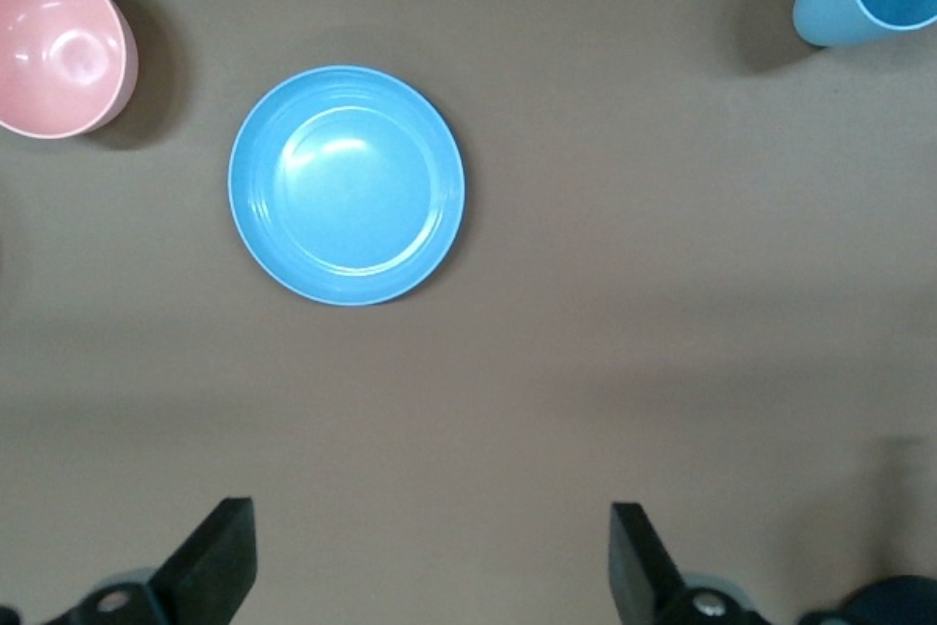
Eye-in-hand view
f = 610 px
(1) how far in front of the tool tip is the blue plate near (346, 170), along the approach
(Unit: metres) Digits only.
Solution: 0.377
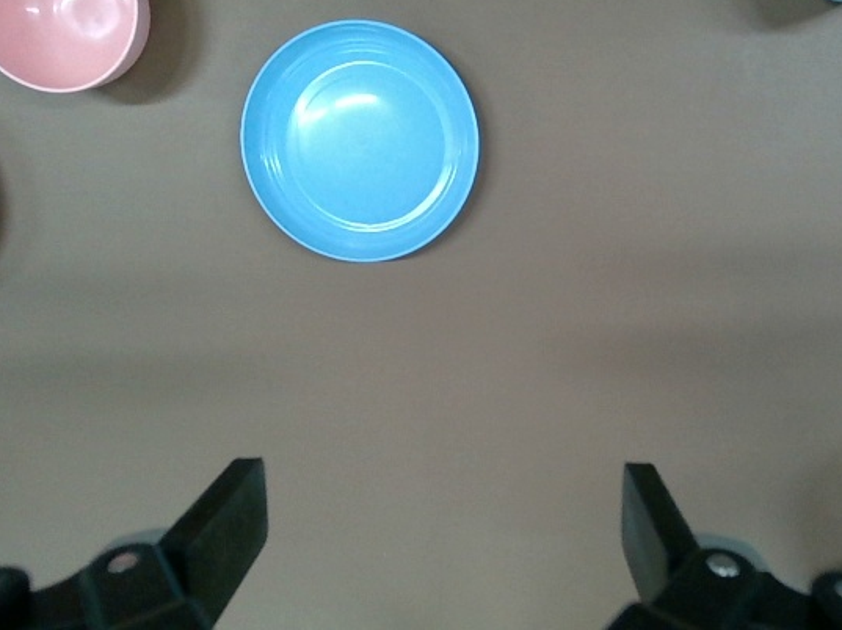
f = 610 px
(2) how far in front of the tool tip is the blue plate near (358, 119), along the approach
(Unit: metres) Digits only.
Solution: 0.375
